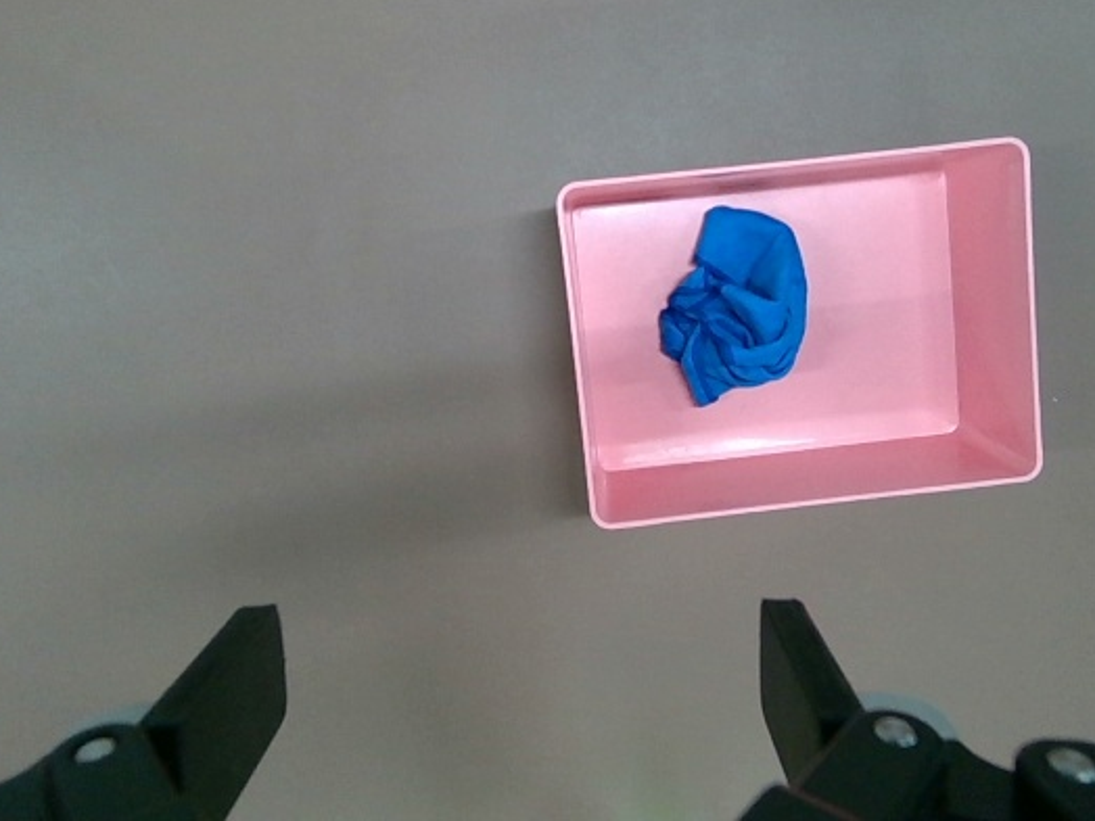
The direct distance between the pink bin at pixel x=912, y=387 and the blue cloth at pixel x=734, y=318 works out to 17.3 centimeters.
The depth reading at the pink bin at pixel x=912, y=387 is 65.1 centimeters.
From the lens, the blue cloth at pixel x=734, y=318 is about 59.8 centimeters away.
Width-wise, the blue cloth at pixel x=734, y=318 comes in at 10.3 centimeters.
